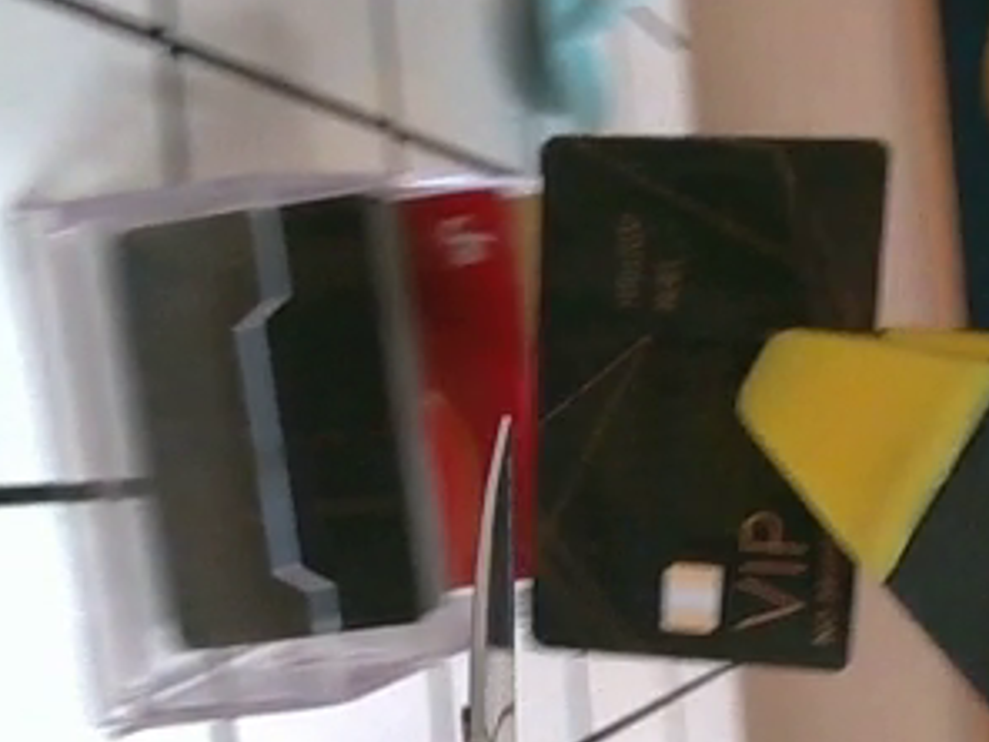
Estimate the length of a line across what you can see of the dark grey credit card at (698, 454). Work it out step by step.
Physical span: about 8.3 cm
Endpoints: (687, 655), (716, 138)
Span in pixels = sqrt((716 - 687)^2 + (655 - 138)^2) = 518 px
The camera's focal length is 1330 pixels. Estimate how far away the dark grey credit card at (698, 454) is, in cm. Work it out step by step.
Distance from the camera = focal length * physical span / span in pixels = 1330 * 8.3 / 518 = 21.3 cm
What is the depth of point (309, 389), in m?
0.261
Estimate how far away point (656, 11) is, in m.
0.614
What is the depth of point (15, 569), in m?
0.246
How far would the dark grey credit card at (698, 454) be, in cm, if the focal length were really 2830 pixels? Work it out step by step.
Distance from the camera = focal length * physical span / span in pixels = 2830 * 8.3 / 518 = 45.3 cm
